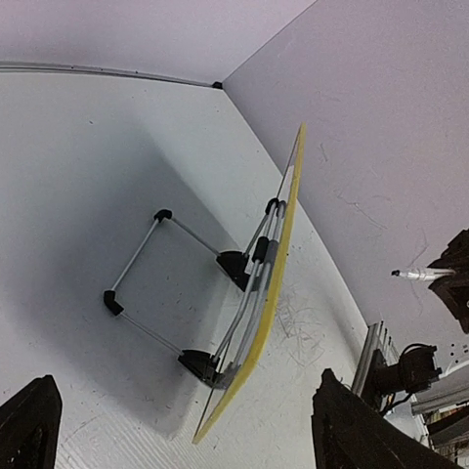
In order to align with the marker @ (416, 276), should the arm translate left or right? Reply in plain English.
Relative to my fingers, the marker @ (416, 276) is on my right.
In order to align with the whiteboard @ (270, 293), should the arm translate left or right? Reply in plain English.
Relative to my fingers, the whiteboard @ (270, 293) is on my right.
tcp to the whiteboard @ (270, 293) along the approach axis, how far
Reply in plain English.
For the fingertips to be even with the whiteboard @ (270, 293), the arm must advance 6.6 cm.
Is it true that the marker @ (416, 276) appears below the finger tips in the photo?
No.
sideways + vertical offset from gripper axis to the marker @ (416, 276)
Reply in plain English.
To line the gripper up with the marker @ (416, 276) in its own frame, it should move 18.3 cm right and 4.3 cm down.
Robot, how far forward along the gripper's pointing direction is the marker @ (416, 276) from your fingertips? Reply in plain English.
The remaining forward travel before the fingers are even with the marker @ (416, 276) is 12.3 cm.
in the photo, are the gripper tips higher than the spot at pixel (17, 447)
Yes.
